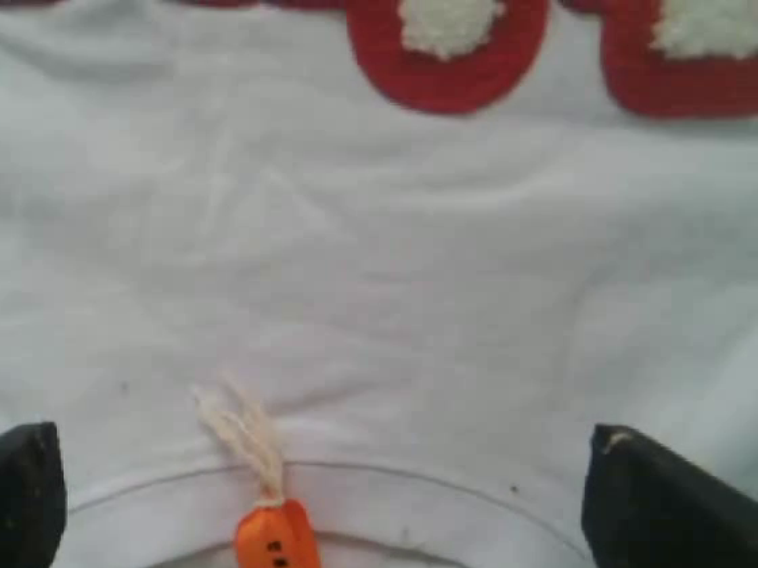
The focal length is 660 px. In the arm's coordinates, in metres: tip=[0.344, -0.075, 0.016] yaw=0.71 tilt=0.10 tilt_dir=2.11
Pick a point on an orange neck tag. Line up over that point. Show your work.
Orange neck tag: pixel (275, 540)
Going straight down, the gripper lands at: (327, 397)
Gap right in the picture ~ -0.012 m
Gap up in the picture ~ -0.024 m
Picture right, in the arm's axes = (cos(yaw), sin(yaw)) = (cos(0.71), sin(0.71)) = (0.758, 0.652)
Picture up, in the arm's axes = (-sin(yaw), cos(yaw)) = (-0.652, 0.758)
Move = gap right * picture right + gap up * picture up = -0.012 * (0.758, 0.652) + (-0.024) * (-0.652, 0.758) = (0.007, -0.026) m
Goal = tip + move = (0.344, -0.075) + (0.007, -0.026) = (0.351, -0.101) m
Length of the move = sqrt(0.007**2 + (-0.026)**2) = 0.027 m
Lined up before the move (within 0.02 m)? 0.027 >= 0.02, so no
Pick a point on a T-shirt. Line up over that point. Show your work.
T-shirt: pixel (154, 196)
Going straight down, the gripper lands at: (327, 397)
Gap right in the picture ~ -0.037 m
Gap up in the picture ~ 0.045 m
Picture right, in the arm's axes = (cos(yaw), sin(yaw)) = (cos(0.71), sin(0.71)) = (0.758, 0.652)
Picture up, in the arm's axes = (-sin(yaw), cos(yaw)) = (-0.652, 0.758)
Move = gap right * picture right + gap up * picture up = -0.037 * (0.758, 0.652) + 0.045 * (-0.652, 0.758) = (-0.057, 0.010) m
Goal = tip + move = (0.344, -0.075) + (-0.057, 0.010) = (0.287, -0.065) m
Length of the move = sqrt((-0.057)**2 + 0.010**2) = 0.058 m
Lined up before the move (within 0.02 m)? 0.058 >= 0.02, so no
